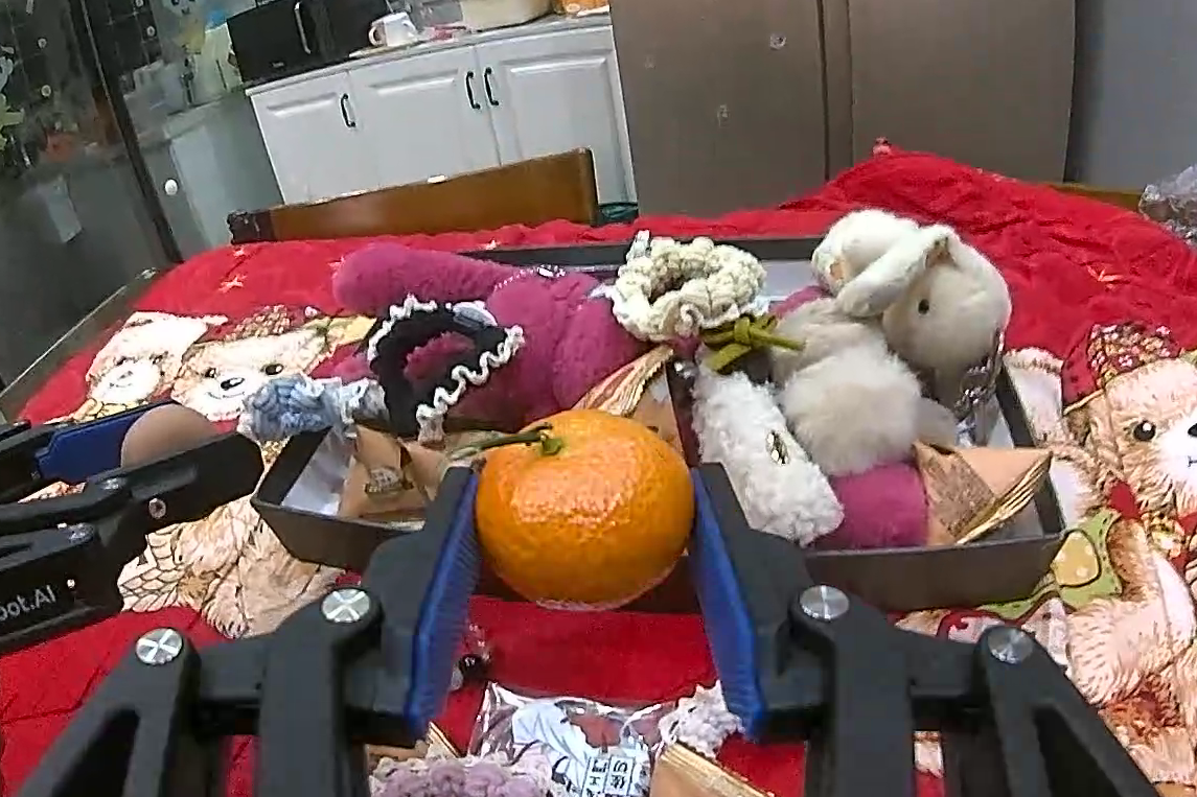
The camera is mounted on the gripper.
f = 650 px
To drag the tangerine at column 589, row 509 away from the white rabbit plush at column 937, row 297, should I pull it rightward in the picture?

no

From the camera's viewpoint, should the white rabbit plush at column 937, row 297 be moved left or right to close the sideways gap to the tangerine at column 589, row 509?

left

